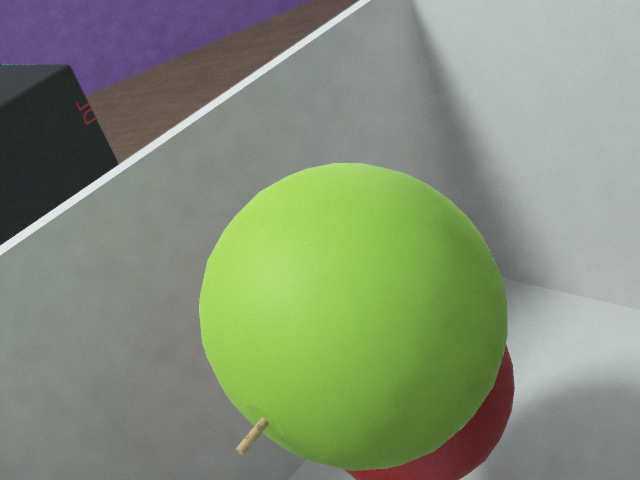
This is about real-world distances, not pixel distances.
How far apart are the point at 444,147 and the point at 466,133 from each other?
0.01 metres

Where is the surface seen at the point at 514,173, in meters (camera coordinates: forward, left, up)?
(0.425, -0.092, 0.031)

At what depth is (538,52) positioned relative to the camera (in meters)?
0.38

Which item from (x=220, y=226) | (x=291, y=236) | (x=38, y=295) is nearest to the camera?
(x=291, y=236)

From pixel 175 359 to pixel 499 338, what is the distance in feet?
0.52

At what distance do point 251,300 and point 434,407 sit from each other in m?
0.05

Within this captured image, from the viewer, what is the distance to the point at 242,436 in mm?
379

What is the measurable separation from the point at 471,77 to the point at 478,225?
0.09 metres

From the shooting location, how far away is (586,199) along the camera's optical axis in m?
0.40

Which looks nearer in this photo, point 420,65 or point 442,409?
point 442,409

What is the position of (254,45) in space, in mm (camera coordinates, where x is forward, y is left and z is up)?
(3565, 260, 772)

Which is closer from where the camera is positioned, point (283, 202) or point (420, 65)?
point (283, 202)

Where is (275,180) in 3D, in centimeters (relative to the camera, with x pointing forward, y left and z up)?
(36.8, 1.8, 2.4)

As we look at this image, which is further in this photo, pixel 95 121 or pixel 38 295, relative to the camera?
pixel 95 121

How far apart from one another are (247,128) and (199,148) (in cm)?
2.4

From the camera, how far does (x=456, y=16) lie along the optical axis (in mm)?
393

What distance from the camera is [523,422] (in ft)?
1.27

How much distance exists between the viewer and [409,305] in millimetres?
205

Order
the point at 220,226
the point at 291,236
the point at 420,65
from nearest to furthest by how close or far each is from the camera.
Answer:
1. the point at 291,236
2. the point at 220,226
3. the point at 420,65

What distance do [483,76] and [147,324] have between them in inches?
7.32

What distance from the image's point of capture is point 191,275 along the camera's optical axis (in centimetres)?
34.6

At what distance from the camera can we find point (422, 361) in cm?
20.7

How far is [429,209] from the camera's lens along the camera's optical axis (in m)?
0.22
